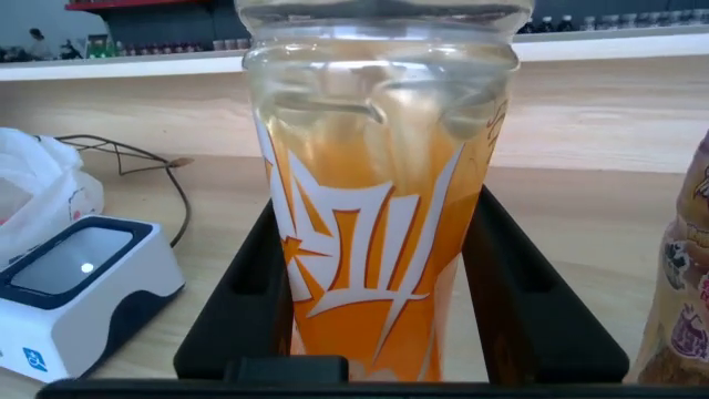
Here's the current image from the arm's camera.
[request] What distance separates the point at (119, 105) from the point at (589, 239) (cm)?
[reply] about 76.5 cm
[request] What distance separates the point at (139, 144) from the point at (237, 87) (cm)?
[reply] about 26.2 cm
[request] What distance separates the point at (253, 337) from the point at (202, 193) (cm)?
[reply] about 50.1 cm
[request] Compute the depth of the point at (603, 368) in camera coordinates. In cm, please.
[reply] about 6.4 cm
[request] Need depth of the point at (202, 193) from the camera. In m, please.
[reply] about 0.527 m
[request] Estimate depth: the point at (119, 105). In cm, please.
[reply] about 66.1 cm
